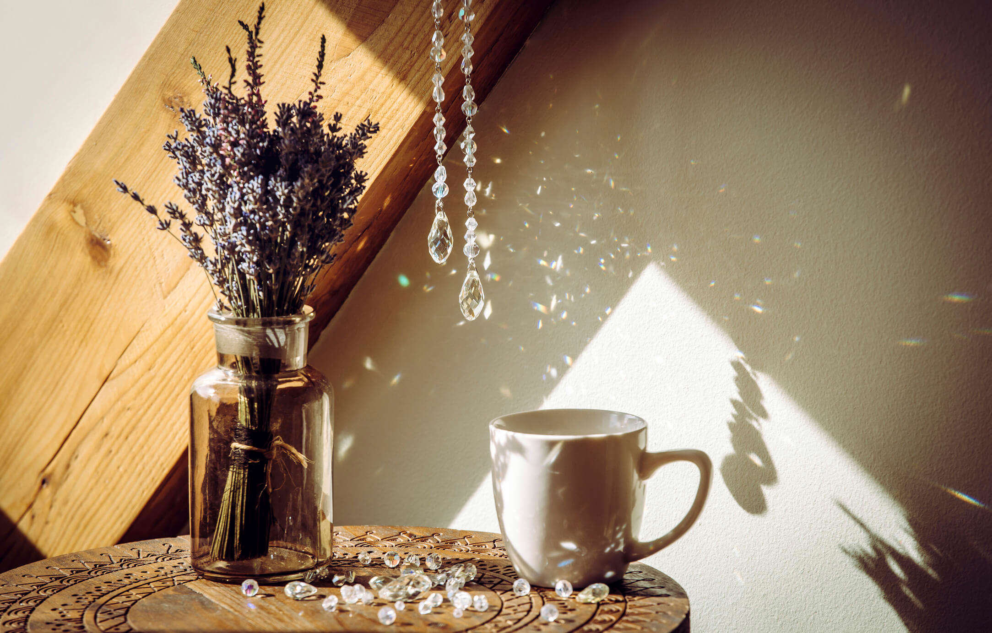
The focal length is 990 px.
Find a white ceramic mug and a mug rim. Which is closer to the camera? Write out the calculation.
White ceramic mug: at (578, 492), depth: about 53.4 cm
Mug rim: at (562, 435), depth: about 59.6 cm
Comparison: 53.4 < 59.6
Answer: white ceramic mug
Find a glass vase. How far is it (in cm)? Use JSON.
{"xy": [261, 454], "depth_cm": 55.8}
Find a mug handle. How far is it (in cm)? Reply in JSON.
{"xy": [696, 504], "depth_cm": 56.4}
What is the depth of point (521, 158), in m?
0.714
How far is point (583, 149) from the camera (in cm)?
69.2
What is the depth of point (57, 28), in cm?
73.5
